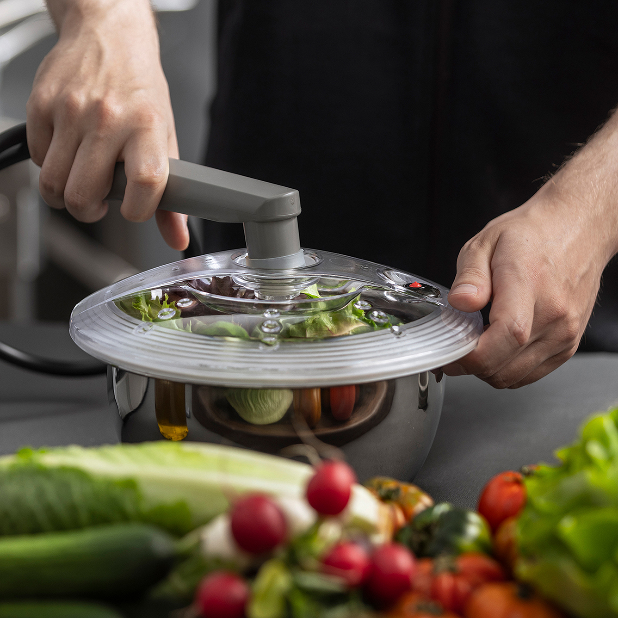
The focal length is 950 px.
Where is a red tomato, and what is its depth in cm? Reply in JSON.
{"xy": [462, 578], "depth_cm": 47.0}
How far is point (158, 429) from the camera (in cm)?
62.2
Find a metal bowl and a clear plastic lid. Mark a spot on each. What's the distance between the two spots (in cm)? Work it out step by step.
Metal bowl: at (360, 436), depth ≈ 60.1 cm
Clear plastic lid: at (274, 323), depth ≈ 60.6 cm
Difference across the image ≈ 8.9 cm
Depth difference = 60.6 - 60.1 = 0.5 cm
Distance = √(difference across the image² + depth difference²) = √(8.9² + 0.5²) = 8.9 cm
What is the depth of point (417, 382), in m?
0.618
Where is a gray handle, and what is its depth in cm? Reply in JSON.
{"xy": [234, 207], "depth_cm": 68.3}
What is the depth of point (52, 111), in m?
0.787
